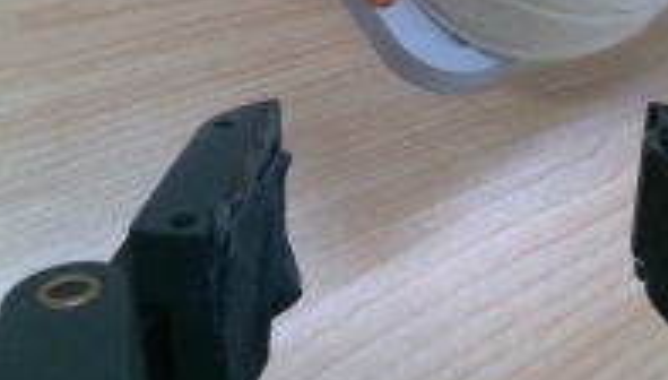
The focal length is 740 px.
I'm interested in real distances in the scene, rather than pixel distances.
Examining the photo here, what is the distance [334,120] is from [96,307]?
5.64 inches

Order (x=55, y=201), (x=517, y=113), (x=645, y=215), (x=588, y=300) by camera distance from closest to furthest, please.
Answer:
(x=645, y=215)
(x=55, y=201)
(x=588, y=300)
(x=517, y=113)

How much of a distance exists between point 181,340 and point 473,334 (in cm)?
12.8

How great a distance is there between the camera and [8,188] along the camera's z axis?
0.18 metres

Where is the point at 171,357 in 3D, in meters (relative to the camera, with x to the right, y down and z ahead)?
(-0.017, 0.017, 0.078)

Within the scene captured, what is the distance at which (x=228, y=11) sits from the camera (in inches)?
8.48

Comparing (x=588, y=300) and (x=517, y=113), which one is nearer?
(x=588, y=300)

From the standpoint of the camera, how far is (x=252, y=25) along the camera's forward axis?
215 millimetres

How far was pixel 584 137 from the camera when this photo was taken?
226 mm

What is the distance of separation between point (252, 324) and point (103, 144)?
4.57 inches

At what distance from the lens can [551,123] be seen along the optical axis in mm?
226

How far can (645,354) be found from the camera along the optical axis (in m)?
0.20

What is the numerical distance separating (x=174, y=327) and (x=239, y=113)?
0.122 ft

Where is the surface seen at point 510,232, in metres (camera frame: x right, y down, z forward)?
(0.050, 0.012, 0.207)

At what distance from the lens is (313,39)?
0.715 feet

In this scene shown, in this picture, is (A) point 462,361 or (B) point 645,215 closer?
(B) point 645,215

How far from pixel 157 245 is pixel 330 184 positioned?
126mm

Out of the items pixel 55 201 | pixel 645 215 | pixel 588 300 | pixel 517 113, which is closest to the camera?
pixel 645 215

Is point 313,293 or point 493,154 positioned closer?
point 313,293

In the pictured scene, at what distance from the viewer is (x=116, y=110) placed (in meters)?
0.20

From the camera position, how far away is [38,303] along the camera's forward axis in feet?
0.23

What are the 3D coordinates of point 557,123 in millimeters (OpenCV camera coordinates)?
(71, -21, 226)
